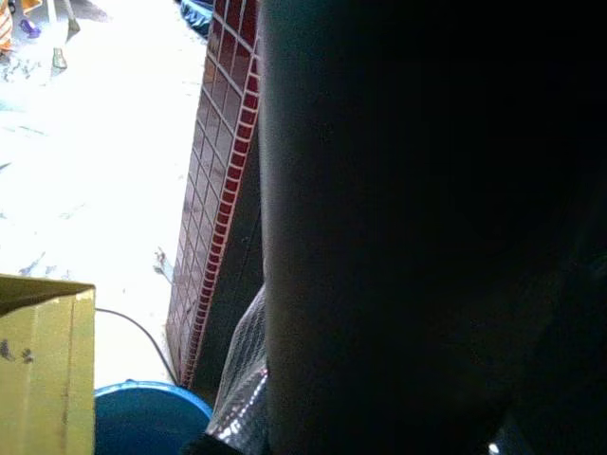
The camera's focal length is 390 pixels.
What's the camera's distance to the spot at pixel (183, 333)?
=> Approx. 730 mm.
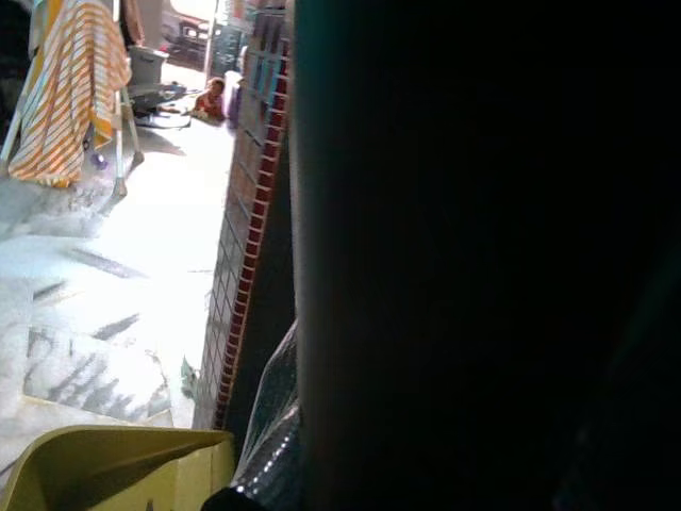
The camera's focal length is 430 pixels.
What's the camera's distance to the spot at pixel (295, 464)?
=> Approx. 65 mm.
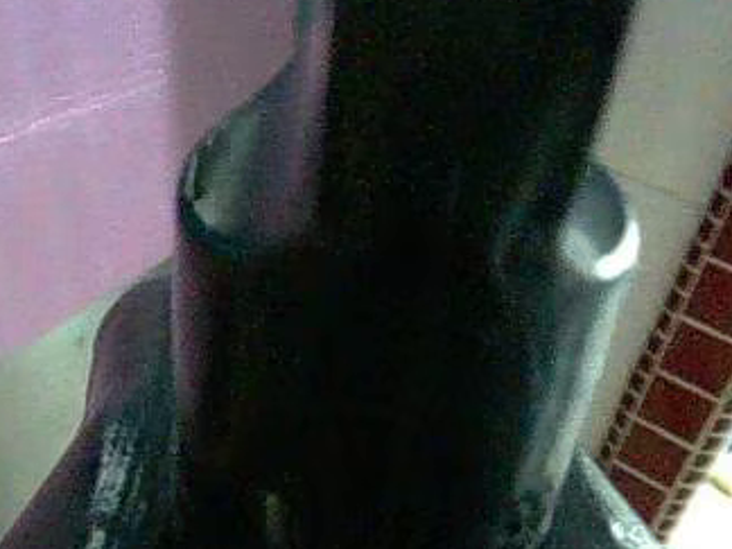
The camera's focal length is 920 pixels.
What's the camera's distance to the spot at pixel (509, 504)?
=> Approx. 58 mm.
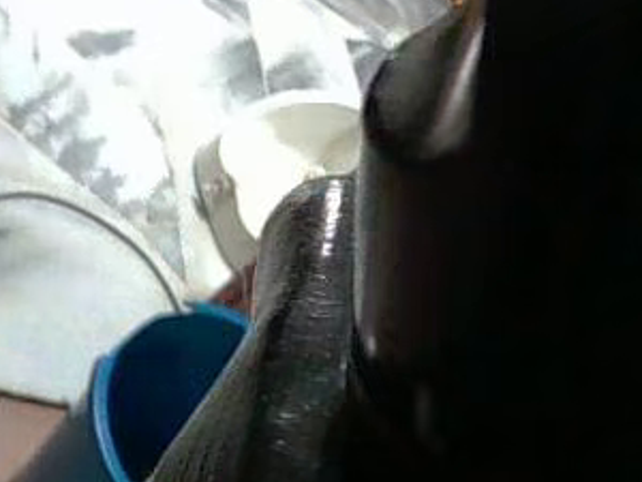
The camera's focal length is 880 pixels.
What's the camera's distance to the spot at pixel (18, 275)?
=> Approx. 1073 mm.
